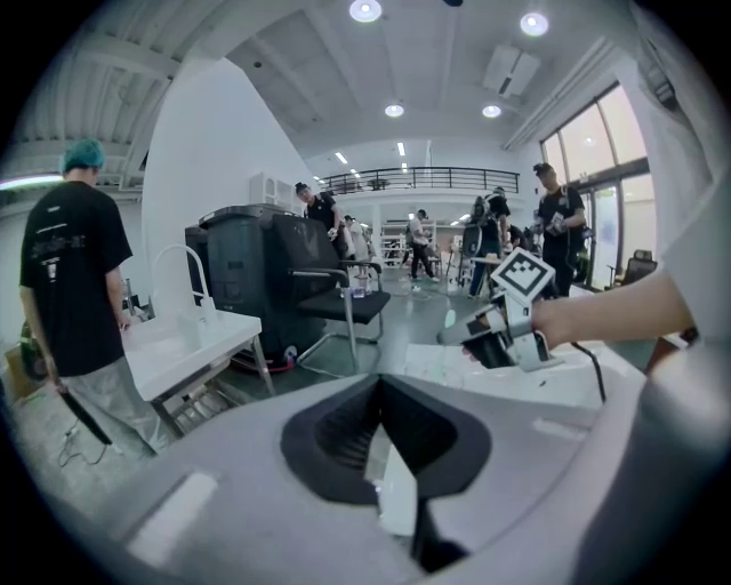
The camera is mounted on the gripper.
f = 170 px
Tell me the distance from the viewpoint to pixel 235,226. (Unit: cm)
Approx. 79.5 cm.
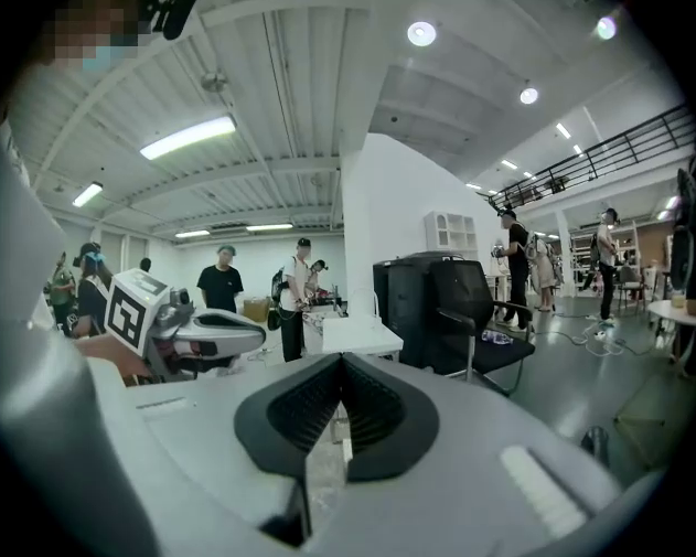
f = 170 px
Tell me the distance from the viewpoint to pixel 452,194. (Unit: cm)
Approx. 282.9 cm.
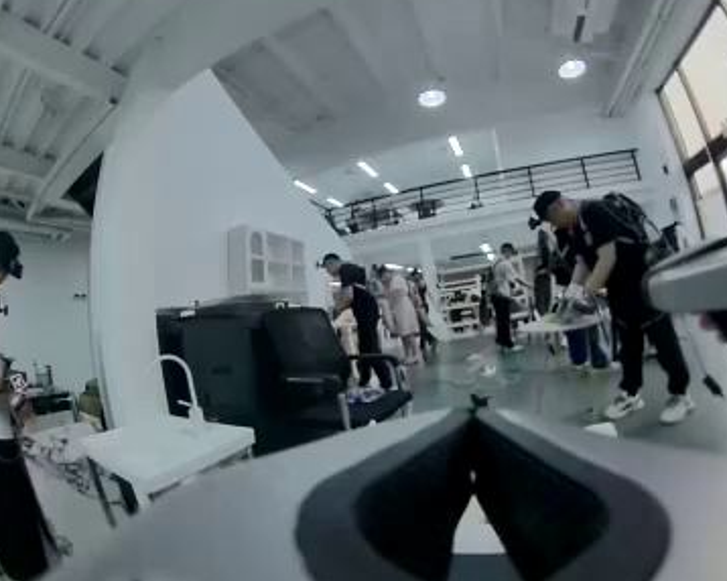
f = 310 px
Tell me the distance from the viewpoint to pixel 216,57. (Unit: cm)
Approx. 149.9 cm.
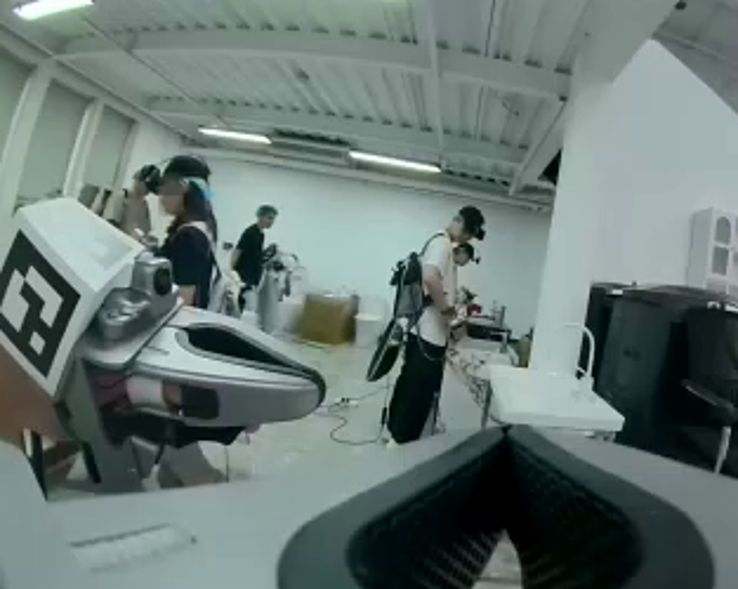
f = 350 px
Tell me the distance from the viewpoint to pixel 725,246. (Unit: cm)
Approx. 196.9 cm.
